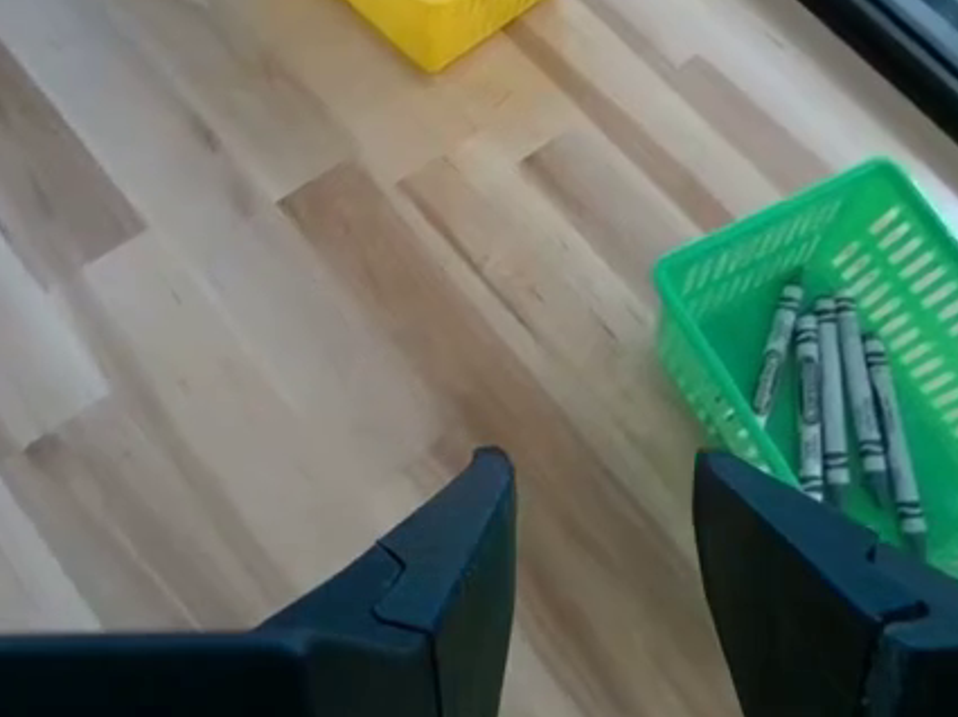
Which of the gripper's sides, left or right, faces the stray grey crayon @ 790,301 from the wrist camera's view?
Right
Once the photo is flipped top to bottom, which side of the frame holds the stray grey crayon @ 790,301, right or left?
Right
